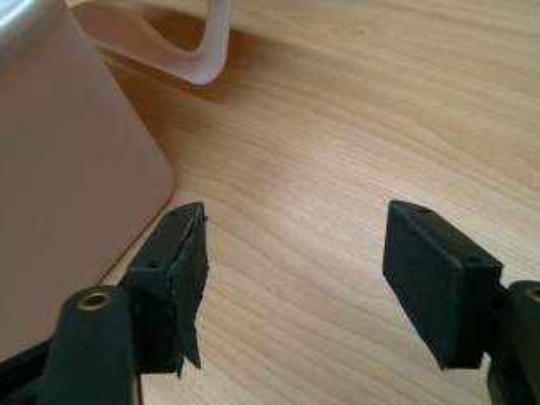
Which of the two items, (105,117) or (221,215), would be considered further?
(221,215)

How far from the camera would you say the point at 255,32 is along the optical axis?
296 mm

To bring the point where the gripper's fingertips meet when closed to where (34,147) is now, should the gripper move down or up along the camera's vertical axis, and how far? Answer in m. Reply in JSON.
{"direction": "up", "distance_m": 0.030}

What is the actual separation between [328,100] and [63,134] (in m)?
0.163

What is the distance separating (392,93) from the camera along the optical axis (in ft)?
0.786

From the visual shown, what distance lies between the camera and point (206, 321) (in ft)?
0.620

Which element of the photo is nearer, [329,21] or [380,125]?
[380,125]

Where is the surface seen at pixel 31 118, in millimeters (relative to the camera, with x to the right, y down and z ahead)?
(-90, -32, 136)

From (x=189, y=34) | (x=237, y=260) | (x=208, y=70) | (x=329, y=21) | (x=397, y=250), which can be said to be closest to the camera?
(x=397, y=250)

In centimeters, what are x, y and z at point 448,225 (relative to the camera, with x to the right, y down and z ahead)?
(4.1, 0.5, 8.6)

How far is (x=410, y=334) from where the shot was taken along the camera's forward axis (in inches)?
6.67

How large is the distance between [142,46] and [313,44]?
12.3 centimetres

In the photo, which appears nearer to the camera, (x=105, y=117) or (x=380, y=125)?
(x=105, y=117)

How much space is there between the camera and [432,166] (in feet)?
0.687

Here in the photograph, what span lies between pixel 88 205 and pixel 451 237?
0.161 meters

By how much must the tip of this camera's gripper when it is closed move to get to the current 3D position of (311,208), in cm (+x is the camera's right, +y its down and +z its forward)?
(1.6, -0.5, 9.8)

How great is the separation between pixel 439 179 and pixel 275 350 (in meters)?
0.127

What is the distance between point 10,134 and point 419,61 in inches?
9.42

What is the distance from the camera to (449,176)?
20.4 cm

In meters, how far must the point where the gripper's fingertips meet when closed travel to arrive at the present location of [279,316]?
0.087

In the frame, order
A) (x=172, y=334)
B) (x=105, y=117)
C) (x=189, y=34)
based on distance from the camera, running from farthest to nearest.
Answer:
(x=189, y=34)
(x=105, y=117)
(x=172, y=334)

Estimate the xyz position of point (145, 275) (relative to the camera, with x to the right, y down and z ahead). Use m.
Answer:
(-0.024, 0.014, 0.069)

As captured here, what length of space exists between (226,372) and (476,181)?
0.164m

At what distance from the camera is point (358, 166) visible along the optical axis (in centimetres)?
21.8

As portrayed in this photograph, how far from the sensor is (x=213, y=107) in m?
0.263

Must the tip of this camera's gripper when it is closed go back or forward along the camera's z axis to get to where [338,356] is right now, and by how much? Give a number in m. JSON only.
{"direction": "forward", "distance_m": 0.058}

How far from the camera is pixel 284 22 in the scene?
296 mm
